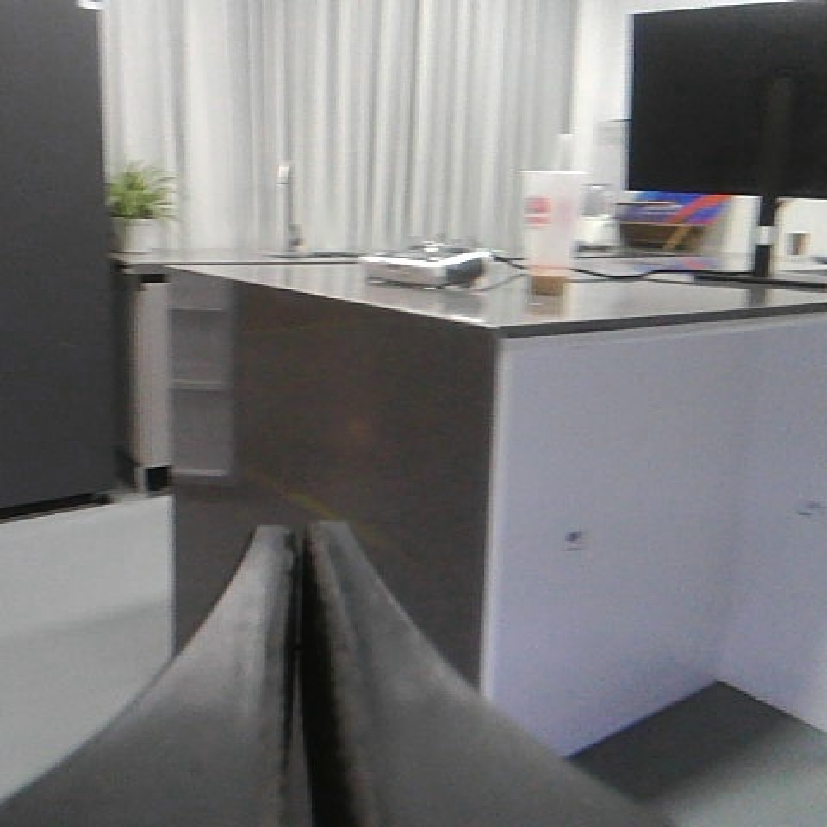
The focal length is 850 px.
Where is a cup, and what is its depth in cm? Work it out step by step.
Position in the image: (552, 190)
Edges: (524, 231), (576, 231)
Size in the image = 576 - 524 = 52 px
Real size: about 7.2 cm
Depth = focal length * real size / size in the image = 850 * 7.2 / 52 = 117.7 cm
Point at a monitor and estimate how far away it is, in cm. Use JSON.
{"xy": [748, 93], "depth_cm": 159.3}
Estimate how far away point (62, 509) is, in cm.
288.6
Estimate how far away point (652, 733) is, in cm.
176.2
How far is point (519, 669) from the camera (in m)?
1.381
